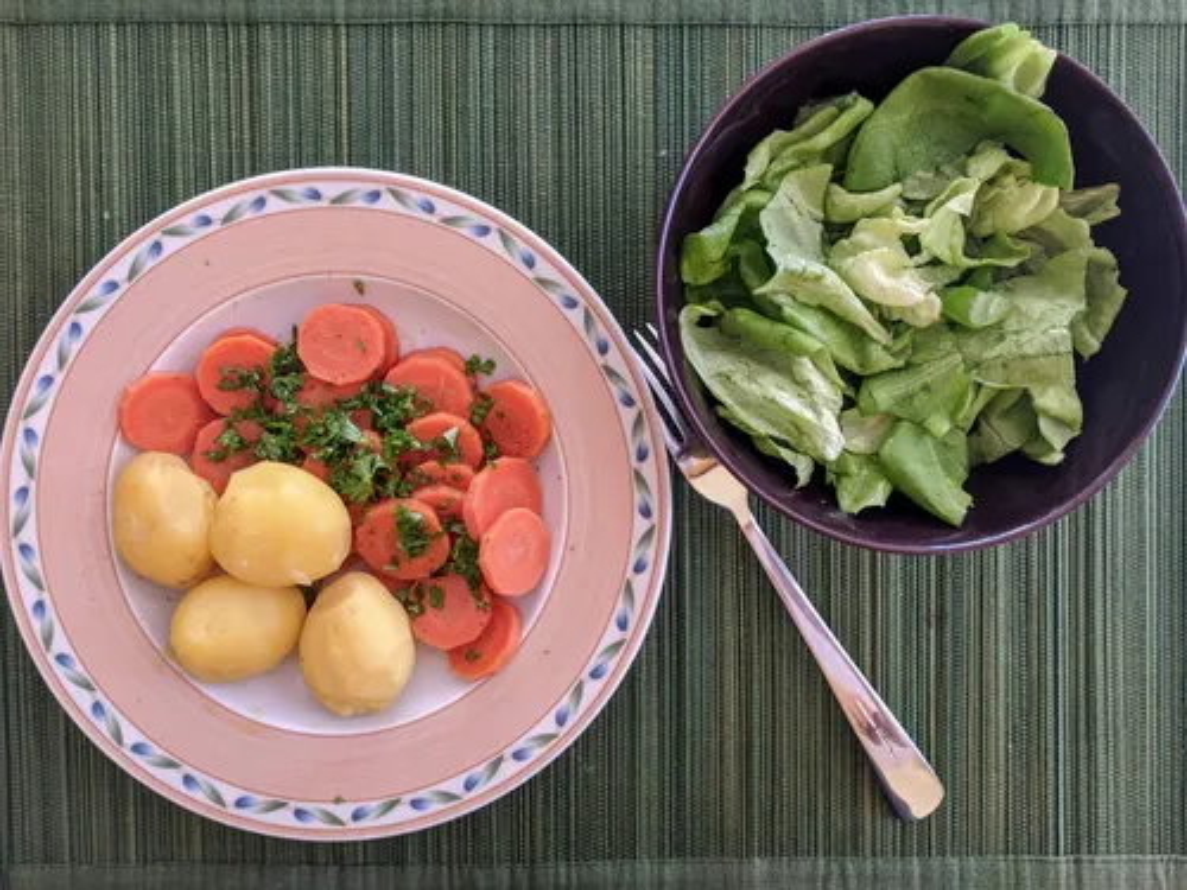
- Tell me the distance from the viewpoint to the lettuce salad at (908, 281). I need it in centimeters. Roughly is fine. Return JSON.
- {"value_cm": 53}
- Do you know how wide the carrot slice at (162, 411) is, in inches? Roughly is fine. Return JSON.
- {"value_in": 1}
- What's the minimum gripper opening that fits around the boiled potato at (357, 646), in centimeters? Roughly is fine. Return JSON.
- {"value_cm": 4}
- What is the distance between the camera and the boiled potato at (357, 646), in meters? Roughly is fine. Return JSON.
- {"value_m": 0.58}
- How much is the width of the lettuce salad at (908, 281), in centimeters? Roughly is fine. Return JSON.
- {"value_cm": 15}
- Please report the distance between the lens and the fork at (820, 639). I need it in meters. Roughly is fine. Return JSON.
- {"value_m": 0.61}
